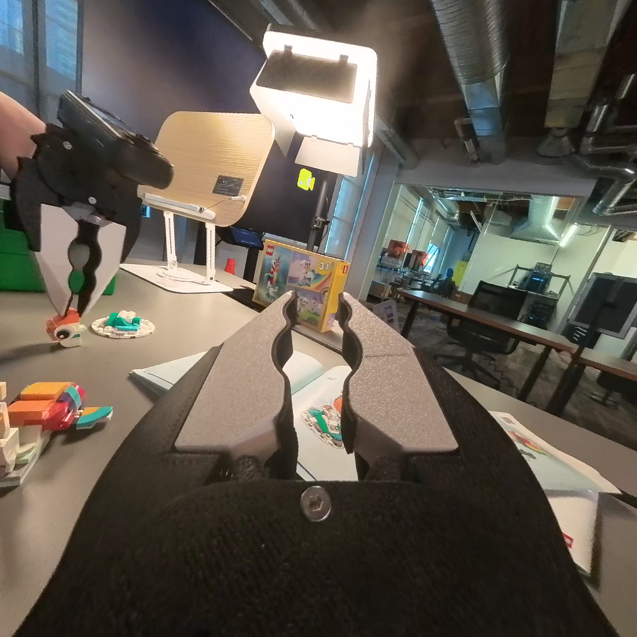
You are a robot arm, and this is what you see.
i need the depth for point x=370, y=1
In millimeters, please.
2473 millimeters
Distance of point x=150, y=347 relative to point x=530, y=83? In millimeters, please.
4378 millimeters
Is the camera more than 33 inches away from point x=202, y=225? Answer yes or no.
yes
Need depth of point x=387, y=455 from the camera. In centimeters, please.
6.5 centimeters
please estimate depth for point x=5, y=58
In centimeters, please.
176.9 centimeters
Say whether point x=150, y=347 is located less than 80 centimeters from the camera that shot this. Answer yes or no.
yes
